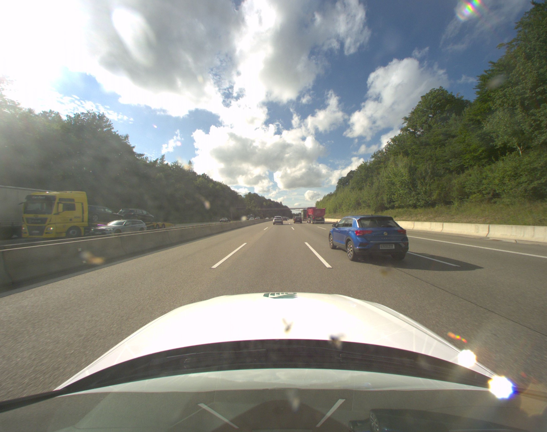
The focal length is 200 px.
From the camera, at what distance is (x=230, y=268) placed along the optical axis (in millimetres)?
6223

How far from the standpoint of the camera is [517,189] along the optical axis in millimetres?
15629

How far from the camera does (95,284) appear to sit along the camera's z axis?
465cm

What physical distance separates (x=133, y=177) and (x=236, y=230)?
56919 mm

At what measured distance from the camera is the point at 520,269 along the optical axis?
5619 mm

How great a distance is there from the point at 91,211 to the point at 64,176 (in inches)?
1336

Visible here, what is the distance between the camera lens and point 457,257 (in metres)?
7.31

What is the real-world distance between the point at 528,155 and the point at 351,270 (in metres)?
20.5

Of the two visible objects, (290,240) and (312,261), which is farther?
(290,240)

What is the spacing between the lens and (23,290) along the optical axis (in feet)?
14.6

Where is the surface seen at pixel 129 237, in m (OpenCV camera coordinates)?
(-6.43, 0.99, 8.87)

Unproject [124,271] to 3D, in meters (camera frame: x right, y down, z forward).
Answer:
(-4.36, 1.61, 5.84)

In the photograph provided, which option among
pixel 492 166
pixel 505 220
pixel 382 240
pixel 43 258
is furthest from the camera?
pixel 492 166

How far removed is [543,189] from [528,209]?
6.12 ft

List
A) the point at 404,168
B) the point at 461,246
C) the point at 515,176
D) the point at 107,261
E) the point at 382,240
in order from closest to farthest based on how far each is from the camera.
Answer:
the point at 382,240 → the point at 107,261 → the point at 461,246 → the point at 515,176 → the point at 404,168

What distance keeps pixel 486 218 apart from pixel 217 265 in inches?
871

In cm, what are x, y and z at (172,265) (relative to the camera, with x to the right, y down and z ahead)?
(-342, 161, 665)

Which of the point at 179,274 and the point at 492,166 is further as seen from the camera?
the point at 492,166

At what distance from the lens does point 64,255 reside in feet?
20.3

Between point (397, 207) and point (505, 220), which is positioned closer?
point (505, 220)

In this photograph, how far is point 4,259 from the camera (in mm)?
4869

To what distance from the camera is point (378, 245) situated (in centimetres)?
525

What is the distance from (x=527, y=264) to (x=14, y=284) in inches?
536
